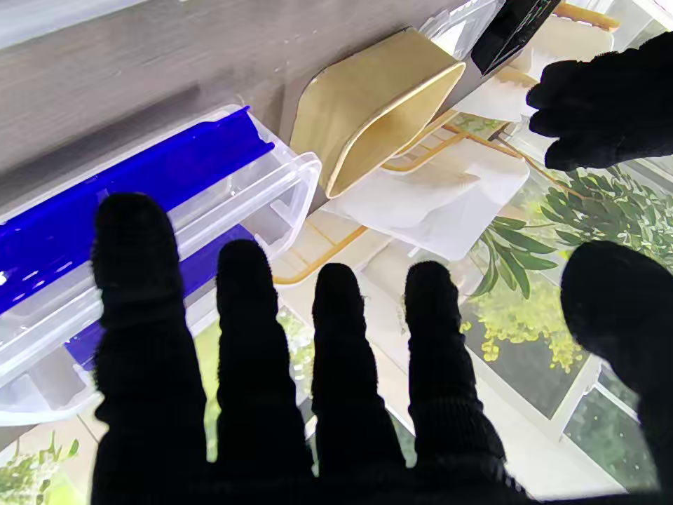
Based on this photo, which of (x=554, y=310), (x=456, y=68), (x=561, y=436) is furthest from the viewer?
(x=554, y=310)

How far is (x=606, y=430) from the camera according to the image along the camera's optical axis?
1.609ft

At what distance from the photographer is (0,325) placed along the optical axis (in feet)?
0.489

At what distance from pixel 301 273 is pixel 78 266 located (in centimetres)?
37.5

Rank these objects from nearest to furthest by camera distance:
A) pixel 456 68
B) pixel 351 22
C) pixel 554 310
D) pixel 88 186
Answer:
pixel 88 186 → pixel 351 22 → pixel 456 68 → pixel 554 310

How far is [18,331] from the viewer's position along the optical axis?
0.496 ft

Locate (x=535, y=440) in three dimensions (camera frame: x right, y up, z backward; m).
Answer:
(0.243, -0.230, -0.472)

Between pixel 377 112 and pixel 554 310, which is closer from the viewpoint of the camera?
pixel 377 112

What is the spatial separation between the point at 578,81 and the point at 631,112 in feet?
0.118

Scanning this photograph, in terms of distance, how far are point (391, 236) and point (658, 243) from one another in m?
0.501

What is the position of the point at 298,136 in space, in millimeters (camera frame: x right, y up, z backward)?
(-32, 100, -328)

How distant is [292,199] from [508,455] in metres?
0.409

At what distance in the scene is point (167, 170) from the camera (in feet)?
0.613

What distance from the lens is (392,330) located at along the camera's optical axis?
1.673ft

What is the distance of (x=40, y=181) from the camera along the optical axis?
0.564 feet

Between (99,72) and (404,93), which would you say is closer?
(99,72)

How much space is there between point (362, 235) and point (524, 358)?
0.280m

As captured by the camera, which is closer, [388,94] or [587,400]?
[388,94]

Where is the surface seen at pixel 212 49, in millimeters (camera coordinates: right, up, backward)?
(-63, 103, -191)

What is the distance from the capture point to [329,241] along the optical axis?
56.8 centimetres

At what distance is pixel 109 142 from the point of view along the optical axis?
0.608 ft

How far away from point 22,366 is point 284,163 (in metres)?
0.151

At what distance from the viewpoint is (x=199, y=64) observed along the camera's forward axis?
0.629 ft
